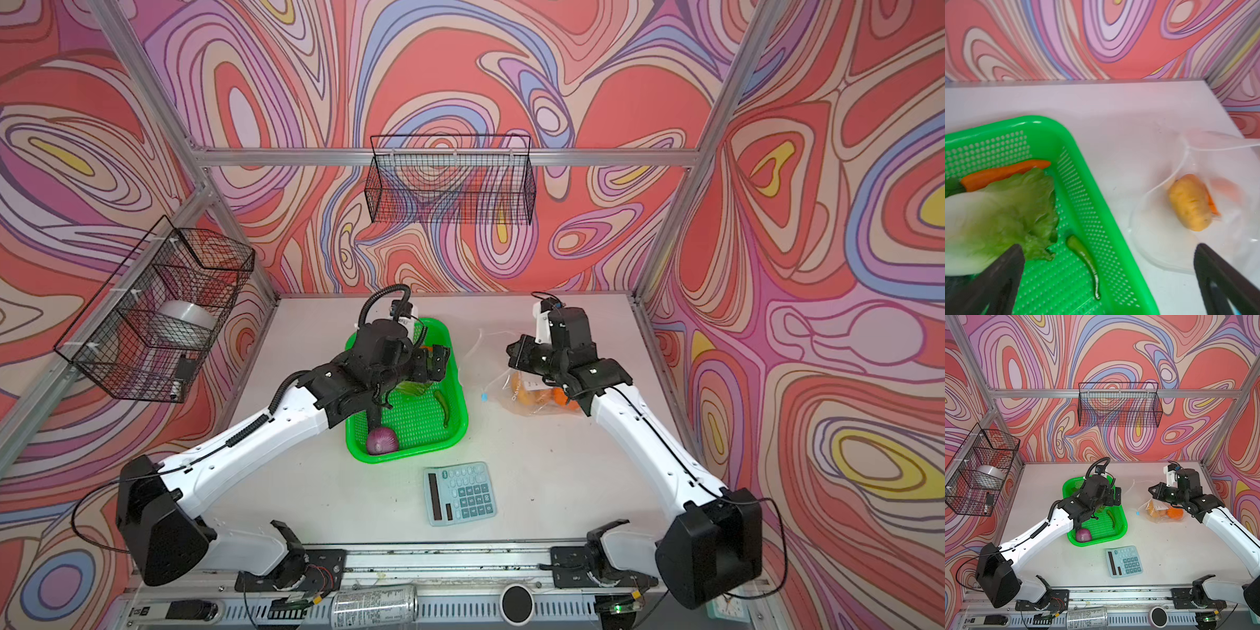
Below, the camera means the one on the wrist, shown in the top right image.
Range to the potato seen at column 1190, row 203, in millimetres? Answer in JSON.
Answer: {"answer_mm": 311}
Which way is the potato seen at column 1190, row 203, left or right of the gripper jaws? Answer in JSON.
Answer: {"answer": "right"}
